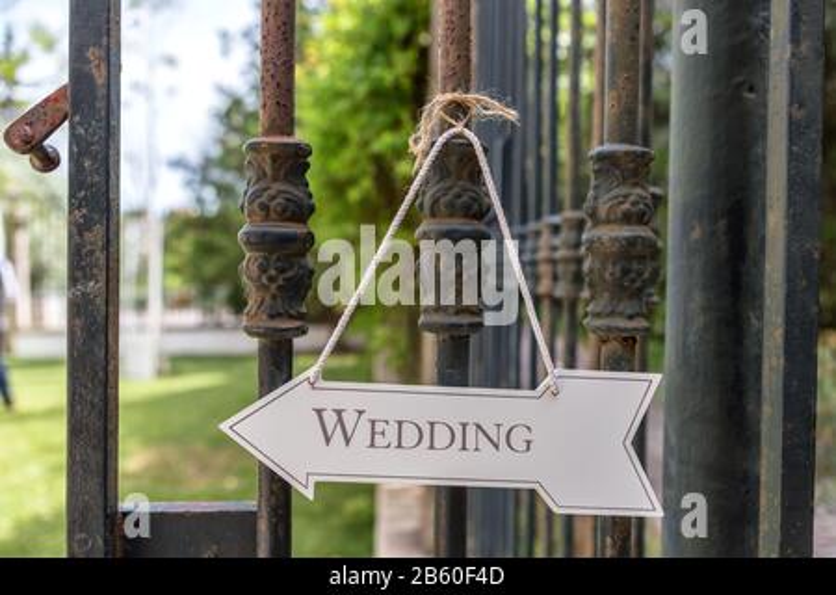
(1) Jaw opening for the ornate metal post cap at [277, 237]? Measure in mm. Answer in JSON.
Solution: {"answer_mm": 46}
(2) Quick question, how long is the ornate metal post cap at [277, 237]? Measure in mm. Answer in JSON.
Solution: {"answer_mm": 126}
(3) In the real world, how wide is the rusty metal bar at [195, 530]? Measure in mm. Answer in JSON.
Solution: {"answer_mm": 35}
